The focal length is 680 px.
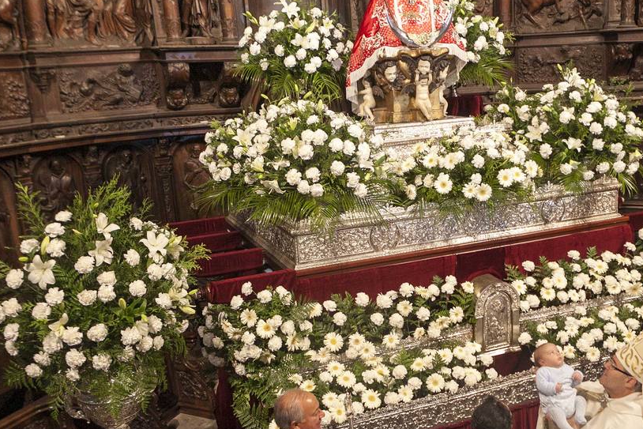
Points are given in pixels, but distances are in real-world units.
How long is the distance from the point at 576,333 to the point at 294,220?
2.30m

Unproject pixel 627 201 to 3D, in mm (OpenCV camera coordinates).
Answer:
(4247, -177, 9087)

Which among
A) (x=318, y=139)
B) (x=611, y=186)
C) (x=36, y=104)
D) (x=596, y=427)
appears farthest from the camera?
(x=36, y=104)

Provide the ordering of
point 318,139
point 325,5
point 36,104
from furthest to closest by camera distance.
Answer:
1. point 325,5
2. point 36,104
3. point 318,139

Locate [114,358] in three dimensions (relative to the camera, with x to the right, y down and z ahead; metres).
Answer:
(-1.12, 0.79, 3.92)

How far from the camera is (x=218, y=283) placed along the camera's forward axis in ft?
16.7

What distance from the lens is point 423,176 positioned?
17.9 feet

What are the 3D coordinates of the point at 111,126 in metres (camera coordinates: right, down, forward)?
(-2.44, -1.03, 8.42)

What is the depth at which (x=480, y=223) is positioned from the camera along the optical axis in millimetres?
5675

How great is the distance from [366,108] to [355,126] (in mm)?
1377

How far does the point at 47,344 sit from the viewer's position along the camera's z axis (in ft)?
12.3

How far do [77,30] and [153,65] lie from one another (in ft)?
3.01

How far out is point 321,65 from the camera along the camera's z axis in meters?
6.95

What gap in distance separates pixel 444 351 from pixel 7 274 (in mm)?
2732

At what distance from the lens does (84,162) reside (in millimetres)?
8205

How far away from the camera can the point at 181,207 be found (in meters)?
9.06

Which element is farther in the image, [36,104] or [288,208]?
[36,104]

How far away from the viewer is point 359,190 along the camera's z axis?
5.13m

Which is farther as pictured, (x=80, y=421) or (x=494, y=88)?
(x=494, y=88)

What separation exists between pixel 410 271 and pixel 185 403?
2.68 meters

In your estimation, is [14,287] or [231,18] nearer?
[14,287]

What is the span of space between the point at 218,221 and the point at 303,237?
2.38m

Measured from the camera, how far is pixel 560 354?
3.93 m
